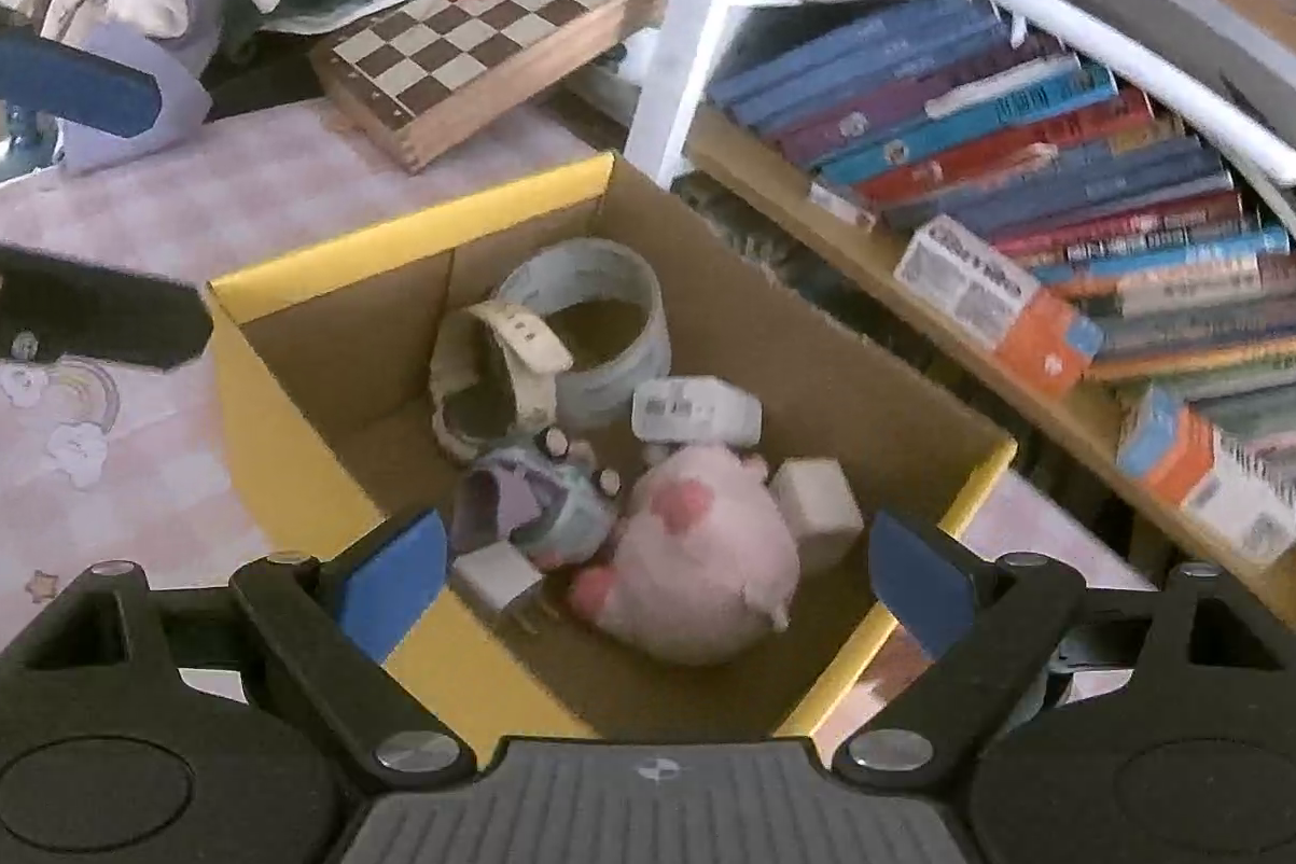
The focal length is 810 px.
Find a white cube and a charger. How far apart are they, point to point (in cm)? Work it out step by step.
White cube: at (821, 499), depth ≈ 34.5 cm
Charger: at (697, 413), depth ≈ 34.5 cm
Offset in the image plane ≈ 6.8 cm
Depth offset = 34.5 - 34.5 = 0.0 cm
Distance = √(offset in the image plane² + depth offset²) = √(6.8² + 0.0²) = 6.8 cm
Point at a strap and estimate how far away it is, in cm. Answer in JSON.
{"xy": [525, 343], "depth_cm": 32.4}
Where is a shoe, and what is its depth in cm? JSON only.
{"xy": [530, 504], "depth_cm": 29.9}
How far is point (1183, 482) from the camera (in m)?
0.425
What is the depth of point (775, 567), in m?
0.286
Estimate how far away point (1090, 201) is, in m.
0.476
